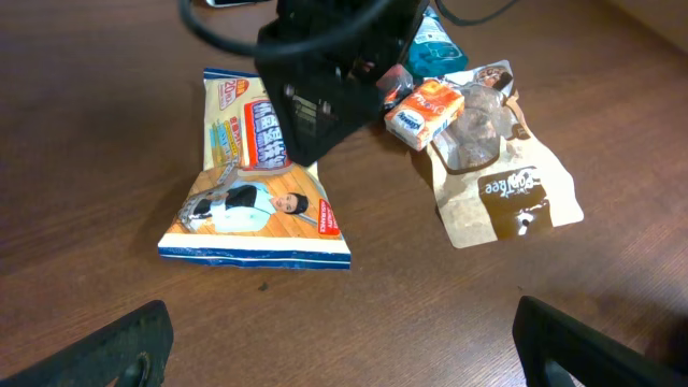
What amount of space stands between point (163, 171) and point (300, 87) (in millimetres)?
202

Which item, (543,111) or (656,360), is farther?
(543,111)

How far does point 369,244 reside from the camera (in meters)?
0.319

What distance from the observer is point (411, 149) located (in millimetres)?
396

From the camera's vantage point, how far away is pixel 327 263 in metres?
0.265

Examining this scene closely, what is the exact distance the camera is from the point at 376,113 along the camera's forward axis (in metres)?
0.173

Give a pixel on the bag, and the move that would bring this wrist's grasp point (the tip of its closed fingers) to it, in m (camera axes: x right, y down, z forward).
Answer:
[258, 199], offset (-0.064, -0.030, 0.169)

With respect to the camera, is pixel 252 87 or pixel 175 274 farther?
pixel 252 87

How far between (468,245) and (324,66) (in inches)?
9.51

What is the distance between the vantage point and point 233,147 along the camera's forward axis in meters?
0.313

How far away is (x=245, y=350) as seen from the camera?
9.91 inches

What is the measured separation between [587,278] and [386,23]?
0.333 metres

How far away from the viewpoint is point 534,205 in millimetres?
355

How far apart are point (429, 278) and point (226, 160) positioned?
0.209m

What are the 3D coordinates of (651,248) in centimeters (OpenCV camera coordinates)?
(34.7, 6.2, 39.0)

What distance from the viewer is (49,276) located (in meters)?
0.251

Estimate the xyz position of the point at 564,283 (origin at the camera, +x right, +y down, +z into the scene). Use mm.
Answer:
(217, 88, 341)

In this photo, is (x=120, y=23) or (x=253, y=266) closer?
(x=253, y=266)

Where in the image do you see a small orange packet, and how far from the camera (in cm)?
[424,108], 37.7 cm
